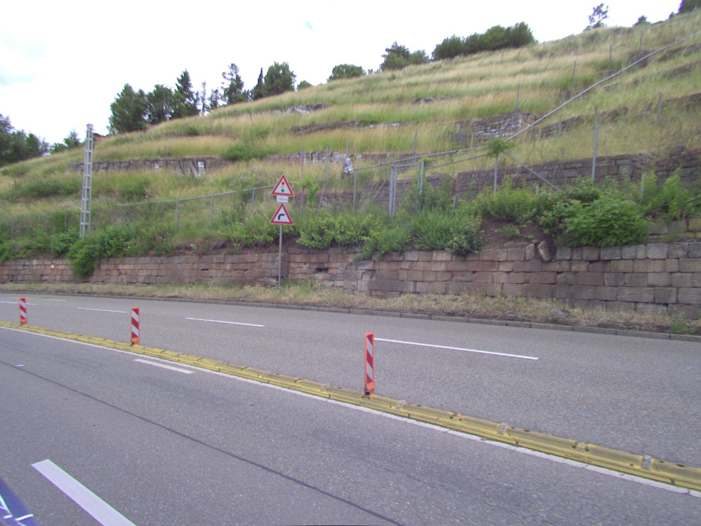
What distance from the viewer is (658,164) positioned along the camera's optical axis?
37.1ft

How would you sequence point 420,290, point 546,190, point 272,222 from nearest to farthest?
point 546,190, point 420,290, point 272,222

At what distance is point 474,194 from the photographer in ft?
48.8

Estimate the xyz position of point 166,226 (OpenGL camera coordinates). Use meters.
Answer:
(-8.66, 1.65, -20.29)

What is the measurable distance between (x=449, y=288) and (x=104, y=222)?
20.2 meters

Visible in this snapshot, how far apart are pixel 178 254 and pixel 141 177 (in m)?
14.9

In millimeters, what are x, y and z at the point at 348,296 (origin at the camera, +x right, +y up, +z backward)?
(-78, -1002, -13278)

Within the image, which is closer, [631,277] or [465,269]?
[631,277]

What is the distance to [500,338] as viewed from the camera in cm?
837

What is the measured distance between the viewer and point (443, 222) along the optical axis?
40.3 feet

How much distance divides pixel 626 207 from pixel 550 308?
2.51 meters

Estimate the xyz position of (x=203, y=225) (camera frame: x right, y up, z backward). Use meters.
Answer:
(-6.90, 1.73, -20.20)

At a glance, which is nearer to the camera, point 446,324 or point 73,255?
point 446,324

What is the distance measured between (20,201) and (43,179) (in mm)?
2440

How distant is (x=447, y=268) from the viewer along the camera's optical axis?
11.8 metres

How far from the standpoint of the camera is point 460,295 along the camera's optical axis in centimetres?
1148

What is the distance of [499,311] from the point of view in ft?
33.8

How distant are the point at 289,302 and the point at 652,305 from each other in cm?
951

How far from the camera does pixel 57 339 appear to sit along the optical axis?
8.83m

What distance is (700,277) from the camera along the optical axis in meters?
8.48

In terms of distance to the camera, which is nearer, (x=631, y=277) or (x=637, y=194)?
(x=631, y=277)

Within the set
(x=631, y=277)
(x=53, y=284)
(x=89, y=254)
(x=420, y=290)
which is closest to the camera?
(x=631, y=277)

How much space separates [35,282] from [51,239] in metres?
2.47
